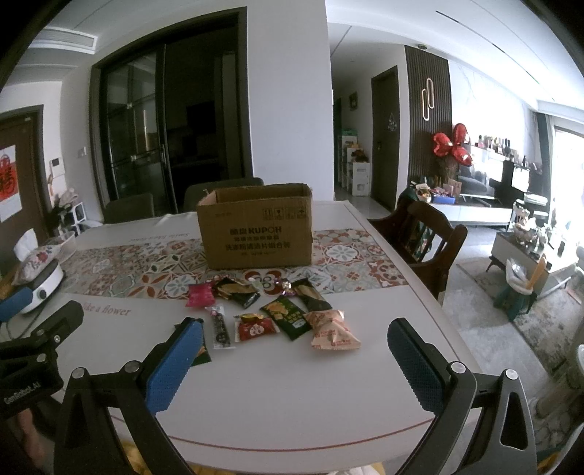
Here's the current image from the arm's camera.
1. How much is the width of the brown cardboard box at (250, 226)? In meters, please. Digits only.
0.221
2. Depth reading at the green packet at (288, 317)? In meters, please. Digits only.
0.333
